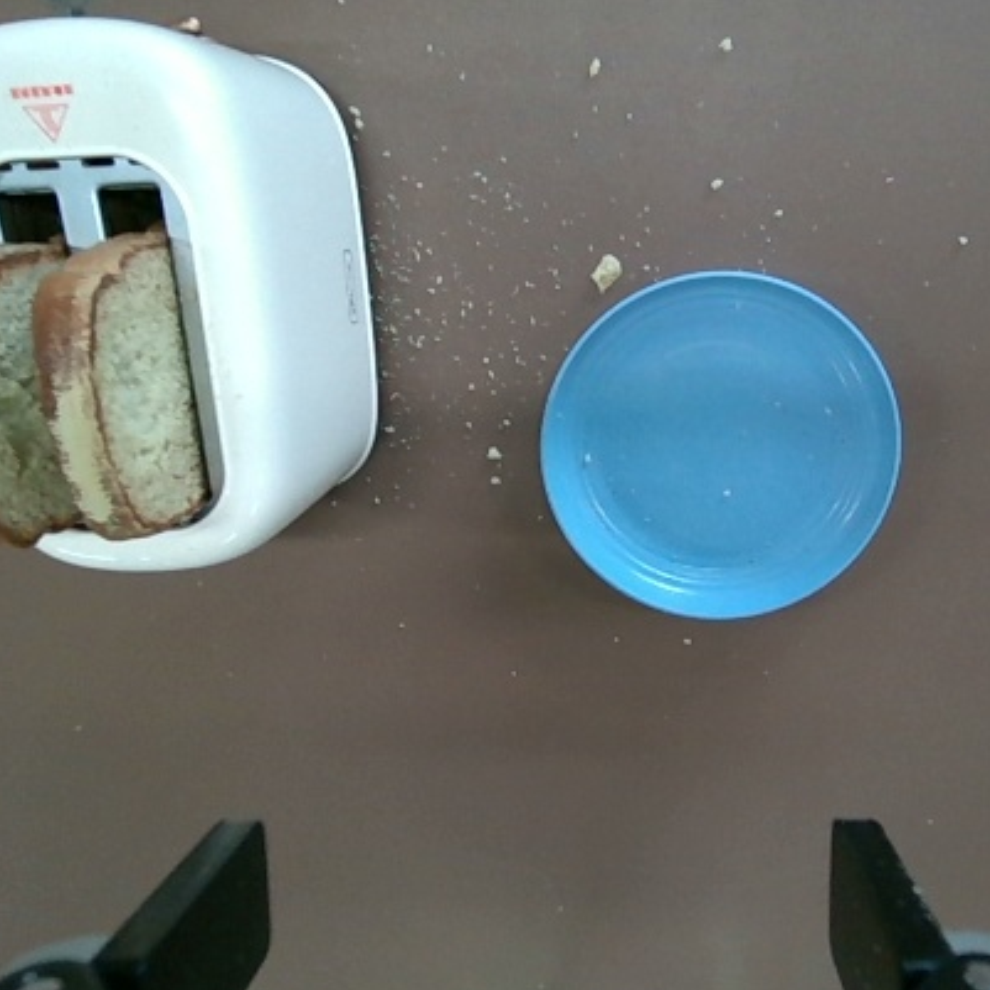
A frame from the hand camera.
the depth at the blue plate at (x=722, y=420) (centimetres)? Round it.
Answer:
54
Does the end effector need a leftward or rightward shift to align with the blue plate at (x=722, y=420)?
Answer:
right
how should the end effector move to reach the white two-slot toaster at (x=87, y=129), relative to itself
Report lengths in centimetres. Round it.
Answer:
19 left, 18 up, 21 forward
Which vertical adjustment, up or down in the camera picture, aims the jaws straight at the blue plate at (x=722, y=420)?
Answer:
up
